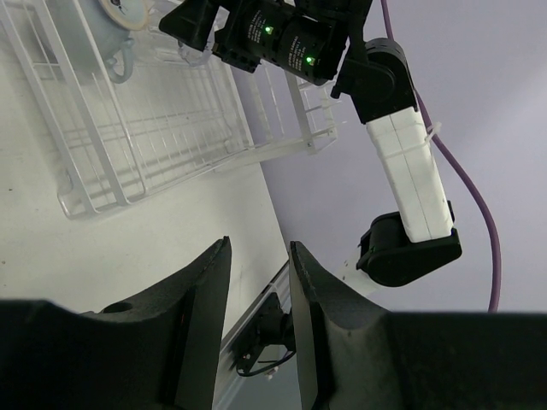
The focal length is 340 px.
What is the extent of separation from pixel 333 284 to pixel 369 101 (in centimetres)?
28.5

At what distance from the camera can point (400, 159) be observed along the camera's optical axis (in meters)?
0.368

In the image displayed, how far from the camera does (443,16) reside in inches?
25.68

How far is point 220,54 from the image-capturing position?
0.374 metres

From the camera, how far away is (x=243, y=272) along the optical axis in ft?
2.327

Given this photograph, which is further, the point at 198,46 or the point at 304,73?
the point at 198,46

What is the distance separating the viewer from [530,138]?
0.673m

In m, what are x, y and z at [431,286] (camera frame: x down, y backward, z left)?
(0.202, -0.844, -0.404)

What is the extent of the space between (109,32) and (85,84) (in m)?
0.123

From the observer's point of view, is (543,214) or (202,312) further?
(543,214)

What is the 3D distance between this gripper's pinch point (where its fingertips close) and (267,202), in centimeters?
70.8

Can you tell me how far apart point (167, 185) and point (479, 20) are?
661 mm

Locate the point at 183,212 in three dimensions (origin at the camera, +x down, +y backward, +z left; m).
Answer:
(0.009, -0.580, 0.154)

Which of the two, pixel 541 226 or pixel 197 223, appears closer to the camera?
pixel 197 223

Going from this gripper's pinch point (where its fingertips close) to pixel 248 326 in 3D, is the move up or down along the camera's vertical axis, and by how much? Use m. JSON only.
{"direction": "down", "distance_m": 0.223}

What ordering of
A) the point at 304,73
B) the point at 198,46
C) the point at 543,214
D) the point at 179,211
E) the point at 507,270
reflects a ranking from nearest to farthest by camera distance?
the point at 304,73
the point at 198,46
the point at 179,211
the point at 543,214
the point at 507,270

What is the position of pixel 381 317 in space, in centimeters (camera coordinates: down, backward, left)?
(1.2, -3.5, -1.2)

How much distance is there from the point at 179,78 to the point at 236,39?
0.304 metres

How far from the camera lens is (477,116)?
27.14 inches

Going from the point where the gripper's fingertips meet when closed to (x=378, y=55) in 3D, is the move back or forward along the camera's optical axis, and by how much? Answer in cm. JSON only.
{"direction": "forward", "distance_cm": 16.5}

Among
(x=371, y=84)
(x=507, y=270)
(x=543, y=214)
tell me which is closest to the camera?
(x=371, y=84)

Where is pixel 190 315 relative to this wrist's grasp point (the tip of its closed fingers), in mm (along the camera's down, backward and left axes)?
(8, 69, 14)

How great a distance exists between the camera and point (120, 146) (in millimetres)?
488

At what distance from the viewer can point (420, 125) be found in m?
0.348

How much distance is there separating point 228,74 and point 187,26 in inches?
17.36

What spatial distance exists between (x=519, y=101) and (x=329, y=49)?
0.546 metres

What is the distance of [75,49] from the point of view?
0.377 m
